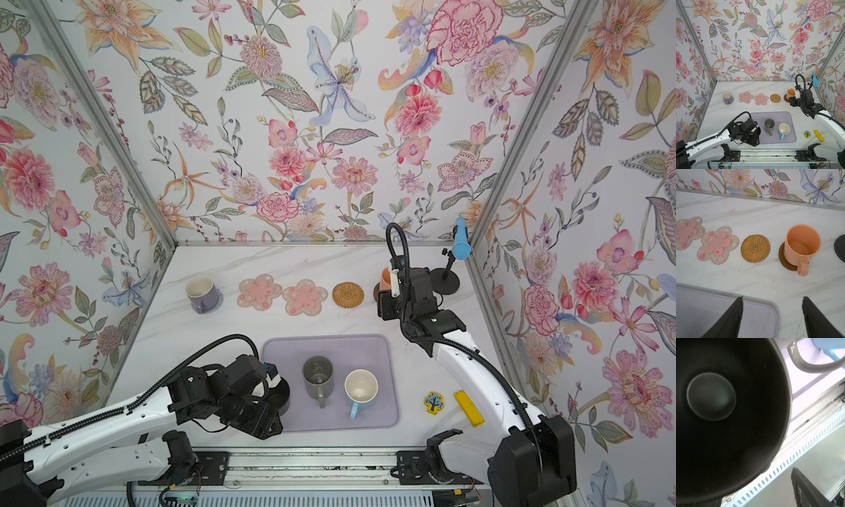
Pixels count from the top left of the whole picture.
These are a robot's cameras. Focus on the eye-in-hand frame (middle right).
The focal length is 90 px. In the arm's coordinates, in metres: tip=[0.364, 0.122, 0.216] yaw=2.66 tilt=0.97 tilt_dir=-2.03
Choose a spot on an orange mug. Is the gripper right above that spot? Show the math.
Orange mug: at (801, 242)
Going straight down, the gripper lands at: (775, 305)
Gap right in the image: about 0.090 m
Gap up in the image: about 0.173 m
Image right, in the arm's axes = (cos(yaw), sin(yaw)) = (cos(2.66), sin(2.66)) = (-0.886, 0.463)
Image up, in the arm's axes = (-sin(yaw), cos(yaw)) = (-0.463, -0.886)
Move = gap right * image right + gap up * image up = 0.090 * (-0.886, 0.463) + 0.173 * (-0.463, -0.886) = (-0.160, -0.112) m
Target = tip + move = (0.364, 0.122) + (-0.160, -0.112) = (0.204, 0.010) m
Length of the move = sqrt((-0.160)^2 + (-0.112)^2) = 0.195 m
Lined up (within 0.02 m)? 0.195 >= 0.02, so no
